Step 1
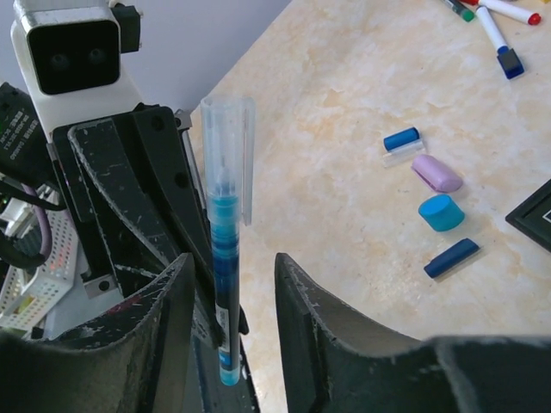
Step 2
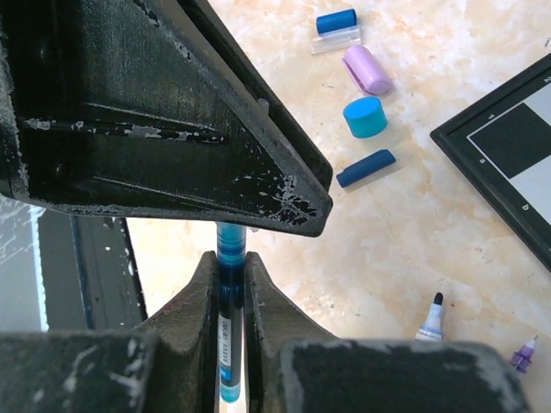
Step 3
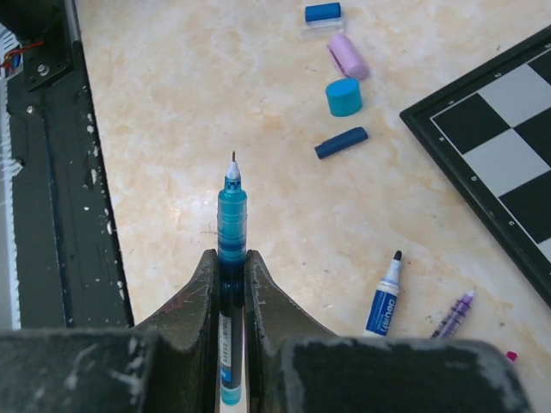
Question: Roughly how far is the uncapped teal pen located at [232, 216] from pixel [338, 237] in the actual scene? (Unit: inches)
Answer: 7.3 inches

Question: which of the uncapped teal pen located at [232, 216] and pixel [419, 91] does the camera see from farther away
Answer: pixel [419, 91]

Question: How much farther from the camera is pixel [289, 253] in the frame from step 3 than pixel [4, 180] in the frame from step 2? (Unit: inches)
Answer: 8.1 inches

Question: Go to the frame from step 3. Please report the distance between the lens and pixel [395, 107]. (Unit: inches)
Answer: 12.2 inches

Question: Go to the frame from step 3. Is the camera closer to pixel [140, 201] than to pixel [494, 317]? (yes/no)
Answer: no

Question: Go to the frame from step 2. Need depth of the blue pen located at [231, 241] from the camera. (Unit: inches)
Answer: 4.7 inches

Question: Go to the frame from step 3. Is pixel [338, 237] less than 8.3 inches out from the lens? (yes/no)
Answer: no

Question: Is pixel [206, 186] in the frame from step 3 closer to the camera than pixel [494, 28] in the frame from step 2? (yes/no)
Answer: no

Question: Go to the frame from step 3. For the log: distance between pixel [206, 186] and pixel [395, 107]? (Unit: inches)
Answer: 6.8 inches

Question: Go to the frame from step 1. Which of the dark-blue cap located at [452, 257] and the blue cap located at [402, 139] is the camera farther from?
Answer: the blue cap

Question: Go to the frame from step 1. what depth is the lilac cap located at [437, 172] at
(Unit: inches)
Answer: 12.8 inches

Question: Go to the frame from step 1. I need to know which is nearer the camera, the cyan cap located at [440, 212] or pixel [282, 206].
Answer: the cyan cap located at [440, 212]

